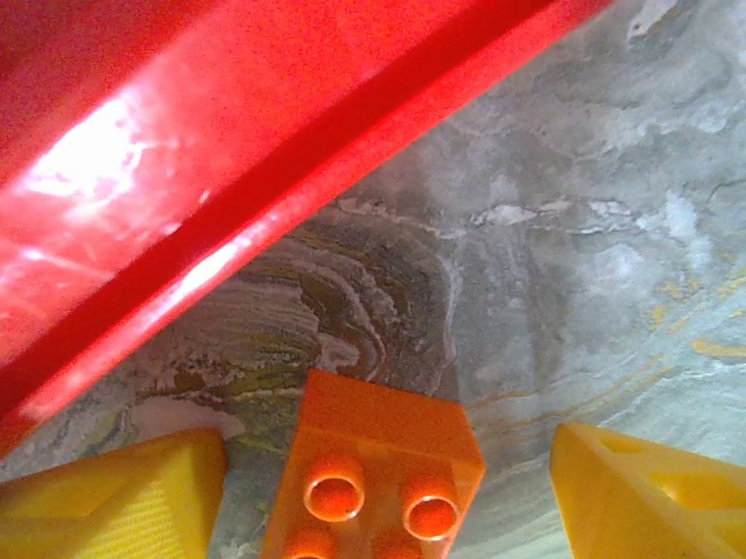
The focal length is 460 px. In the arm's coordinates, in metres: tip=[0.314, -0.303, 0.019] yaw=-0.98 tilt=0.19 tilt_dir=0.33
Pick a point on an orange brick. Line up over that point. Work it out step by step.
Orange brick: pixel (385, 472)
Going straight down, the gripper lands at: (384, 452)
Gap right in the picture ≈ -0.001 m
Gap up in the picture ≈ 0.009 m (as if seen from straight overhead; perspective puts the point's pixel below the landing spot)
Picture right, in the arm's axes = (cos(yaw), sin(yaw)) = (cos(-0.98), sin(-0.98)) = (0.557, -0.830)
Picture up, in the arm's axes = (-sin(yaw), cos(yaw)) = (0.830, 0.557)
Move = gap right × picture right + gap up × picture up = -0.001 × (0.557, -0.830) + 0.009 × (0.830, 0.557) = (0.007, 0.006) m
Target = tip + move = (0.314, -0.303) + (0.007, 0.006) = (0.321, -0.297) m
Length of the move = √(0.007² + 0.006²) = 0.009 m
Already lined up (within 0.02 m)? 0.009 < 0.02, so yes
